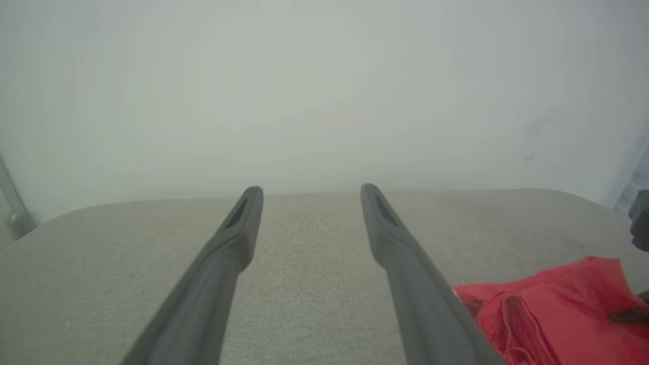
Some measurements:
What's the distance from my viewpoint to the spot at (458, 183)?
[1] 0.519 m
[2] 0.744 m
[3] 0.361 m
2
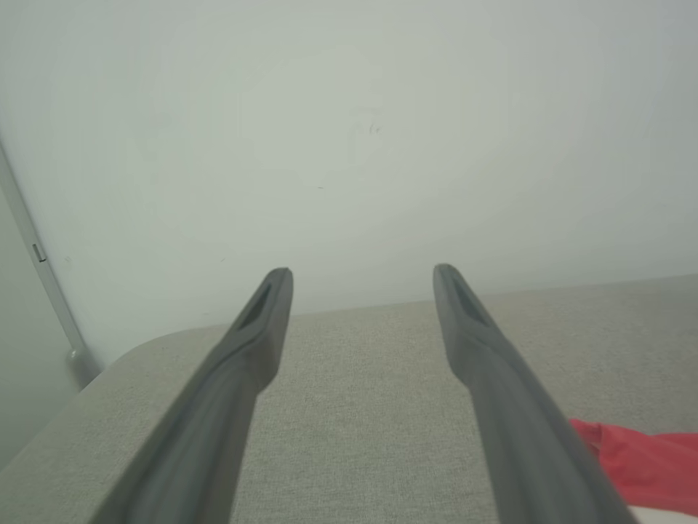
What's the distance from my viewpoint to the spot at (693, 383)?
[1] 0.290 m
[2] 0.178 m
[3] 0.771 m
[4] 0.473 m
1
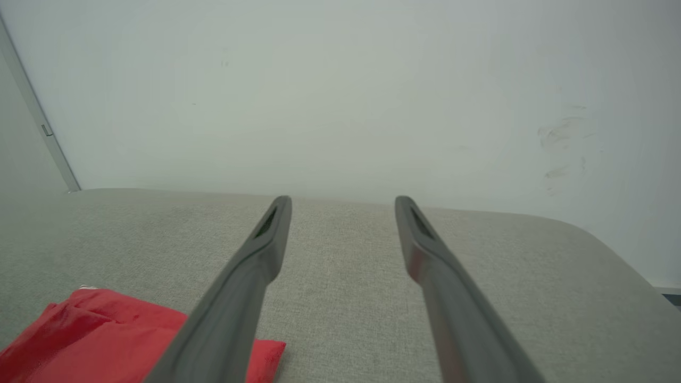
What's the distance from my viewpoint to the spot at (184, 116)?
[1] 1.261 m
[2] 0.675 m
2
